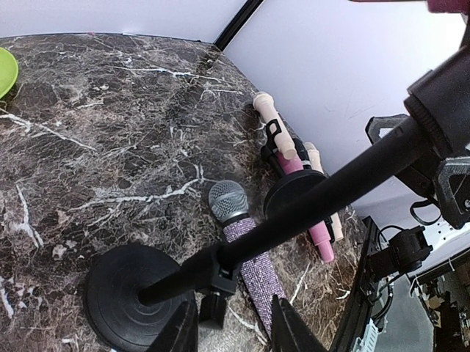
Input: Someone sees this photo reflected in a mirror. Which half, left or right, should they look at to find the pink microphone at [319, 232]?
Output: left
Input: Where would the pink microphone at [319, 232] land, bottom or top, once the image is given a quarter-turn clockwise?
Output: bottom
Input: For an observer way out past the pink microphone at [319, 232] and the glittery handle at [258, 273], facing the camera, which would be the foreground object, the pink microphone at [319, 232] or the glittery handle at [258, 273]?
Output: the pink microphone
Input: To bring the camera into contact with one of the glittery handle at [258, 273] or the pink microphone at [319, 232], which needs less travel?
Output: the glittery handle
